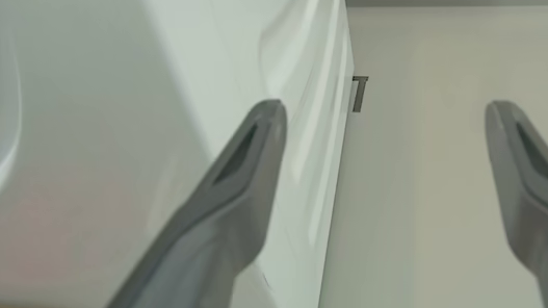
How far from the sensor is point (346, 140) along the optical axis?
2.303 ft

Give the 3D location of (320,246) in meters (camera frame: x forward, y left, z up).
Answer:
(0.545, -0.050, -0.093)

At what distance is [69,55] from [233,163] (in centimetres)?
18.0

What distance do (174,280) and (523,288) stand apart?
0.53 m

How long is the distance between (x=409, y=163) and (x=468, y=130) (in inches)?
4.00

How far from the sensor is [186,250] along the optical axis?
7.6cm

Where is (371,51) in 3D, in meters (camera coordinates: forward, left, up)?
(0.831, -0.162, 0.168)

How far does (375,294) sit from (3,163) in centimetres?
36.6

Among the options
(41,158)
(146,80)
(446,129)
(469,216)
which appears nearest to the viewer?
(146,80)

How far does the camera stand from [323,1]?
0.55 m

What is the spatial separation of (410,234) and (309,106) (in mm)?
201

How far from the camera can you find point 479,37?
2.635 feet

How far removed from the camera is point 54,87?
26.3cm

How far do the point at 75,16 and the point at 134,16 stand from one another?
0.085 ft

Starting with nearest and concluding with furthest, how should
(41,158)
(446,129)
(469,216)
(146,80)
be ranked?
1. (146,80)
2. (41,158)
3. (469,216)
4. (446,129)

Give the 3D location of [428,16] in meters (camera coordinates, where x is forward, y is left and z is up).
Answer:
(0.874, -0.278, 0.245)

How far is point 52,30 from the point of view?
23.5 cm

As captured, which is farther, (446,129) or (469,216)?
(446,129)

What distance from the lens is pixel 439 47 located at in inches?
31.76

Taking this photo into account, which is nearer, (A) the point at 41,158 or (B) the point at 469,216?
(A) the point at 41,158

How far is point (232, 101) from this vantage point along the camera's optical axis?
0.30 meters

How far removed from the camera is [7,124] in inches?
12.43
